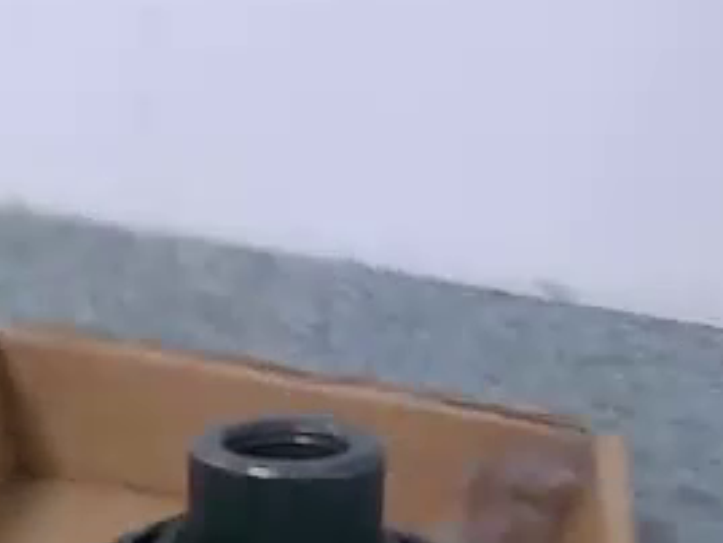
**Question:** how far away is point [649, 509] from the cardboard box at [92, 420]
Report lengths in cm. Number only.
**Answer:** 14.2

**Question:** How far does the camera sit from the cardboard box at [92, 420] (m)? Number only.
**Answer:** 0.300

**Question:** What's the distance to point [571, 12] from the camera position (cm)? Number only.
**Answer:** 36.8

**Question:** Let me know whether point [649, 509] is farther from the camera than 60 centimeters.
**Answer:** no

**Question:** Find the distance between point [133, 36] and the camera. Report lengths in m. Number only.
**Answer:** 0.397

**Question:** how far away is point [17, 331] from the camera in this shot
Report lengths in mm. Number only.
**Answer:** 291

